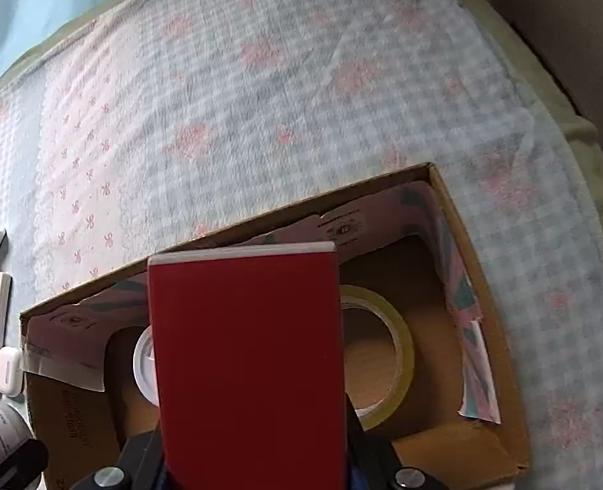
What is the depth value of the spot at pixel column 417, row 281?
27.5 cm

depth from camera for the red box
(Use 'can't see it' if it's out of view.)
7.5 cm

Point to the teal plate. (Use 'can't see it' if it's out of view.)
can't see it

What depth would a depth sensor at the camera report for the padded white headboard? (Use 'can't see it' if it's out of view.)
can't see it

